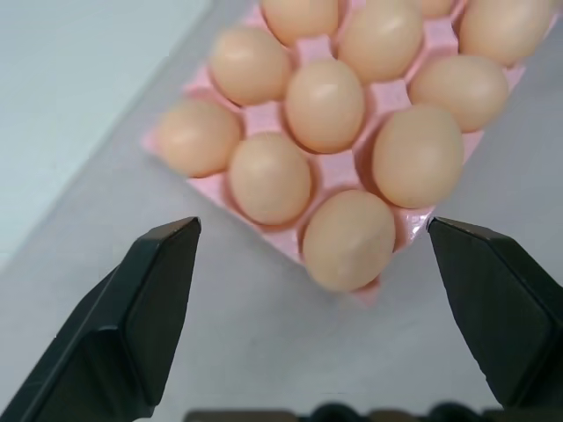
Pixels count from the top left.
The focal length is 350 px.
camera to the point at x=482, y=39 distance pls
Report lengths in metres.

0.163 metres

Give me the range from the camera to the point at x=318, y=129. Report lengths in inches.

5.9 inches

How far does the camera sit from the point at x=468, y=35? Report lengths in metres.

0.168 metres

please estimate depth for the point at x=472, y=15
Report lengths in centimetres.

16.7 centimetres

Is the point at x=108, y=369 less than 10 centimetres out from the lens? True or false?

true

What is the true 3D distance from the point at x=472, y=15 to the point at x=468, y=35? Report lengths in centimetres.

1.0 centimetres

